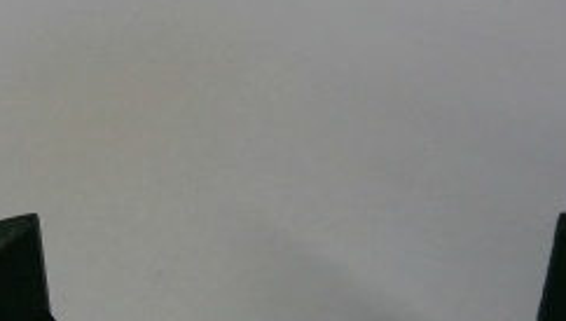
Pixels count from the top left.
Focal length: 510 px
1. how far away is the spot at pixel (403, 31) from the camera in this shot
0.229 m
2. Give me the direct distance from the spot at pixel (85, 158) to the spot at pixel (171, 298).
0.085 m
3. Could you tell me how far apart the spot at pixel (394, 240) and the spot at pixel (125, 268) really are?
0.093 m
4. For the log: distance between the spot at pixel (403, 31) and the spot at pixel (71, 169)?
0.155 m
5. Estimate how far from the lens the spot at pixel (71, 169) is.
0.211 m
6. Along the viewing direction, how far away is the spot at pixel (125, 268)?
0.175 m
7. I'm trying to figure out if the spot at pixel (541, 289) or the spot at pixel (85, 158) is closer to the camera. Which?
The spot at pixel (541, 289)
